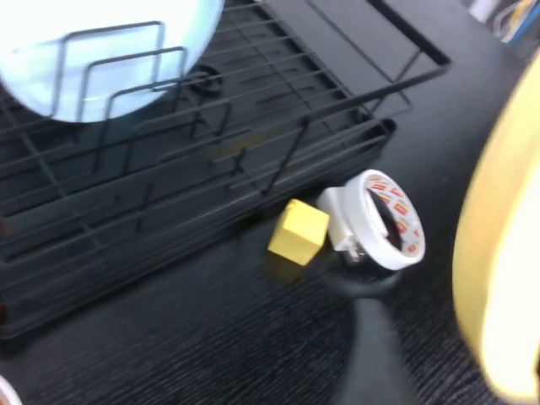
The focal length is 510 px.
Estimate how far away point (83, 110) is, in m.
0.422
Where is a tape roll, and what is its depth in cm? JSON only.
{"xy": [383, 221], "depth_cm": 51.0}
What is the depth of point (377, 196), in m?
0.517
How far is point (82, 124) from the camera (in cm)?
43.8
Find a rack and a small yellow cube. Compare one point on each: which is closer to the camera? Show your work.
Rack: at (253, 127), depth ≈ 53.7 cm
Small yellow cube: at (297, 230), depth ≈ 42.9 cm
Comparison: 42.9 < 53.7
Closer: small yellow cube
